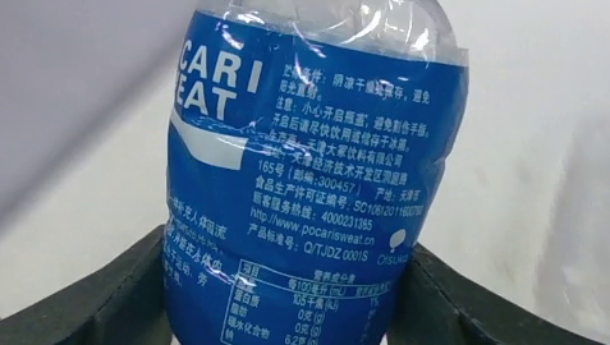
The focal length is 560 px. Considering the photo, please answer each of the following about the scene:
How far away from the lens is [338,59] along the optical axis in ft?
0.320

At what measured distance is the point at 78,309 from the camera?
8.8 centimetres

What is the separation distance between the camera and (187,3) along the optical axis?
2.480 feet

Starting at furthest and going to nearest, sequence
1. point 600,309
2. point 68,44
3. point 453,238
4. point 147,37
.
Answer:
point 147,37, point 68,44, point 453,238, point 600,309

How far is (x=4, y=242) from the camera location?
0.686 m

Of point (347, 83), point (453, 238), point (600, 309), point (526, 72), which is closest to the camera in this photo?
point (347, 83)

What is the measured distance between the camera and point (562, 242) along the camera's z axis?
39.5 cm

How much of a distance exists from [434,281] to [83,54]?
2.193ft

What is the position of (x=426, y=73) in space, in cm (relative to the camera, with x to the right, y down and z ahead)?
(2.2, -1.8, 10.1)

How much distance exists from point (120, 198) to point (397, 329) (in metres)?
0.592

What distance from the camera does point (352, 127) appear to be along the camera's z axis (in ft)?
0.326

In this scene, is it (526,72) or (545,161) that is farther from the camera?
(526,72)

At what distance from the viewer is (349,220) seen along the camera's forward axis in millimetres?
104

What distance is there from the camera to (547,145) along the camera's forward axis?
1.727 feet

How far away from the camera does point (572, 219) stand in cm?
40.1

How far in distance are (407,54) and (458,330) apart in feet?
0.159

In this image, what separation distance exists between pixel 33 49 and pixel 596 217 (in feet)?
1.961

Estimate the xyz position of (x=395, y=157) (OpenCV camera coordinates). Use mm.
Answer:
(17, -3, 103)

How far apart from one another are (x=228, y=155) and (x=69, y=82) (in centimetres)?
65.2

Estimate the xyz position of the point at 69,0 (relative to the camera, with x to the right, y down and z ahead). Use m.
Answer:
(-0.275, -0.201, 0.639)

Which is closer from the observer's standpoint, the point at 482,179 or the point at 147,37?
the point at 482,179

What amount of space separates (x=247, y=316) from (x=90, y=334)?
3.4 centimetres

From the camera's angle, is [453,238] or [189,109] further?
[453,238]
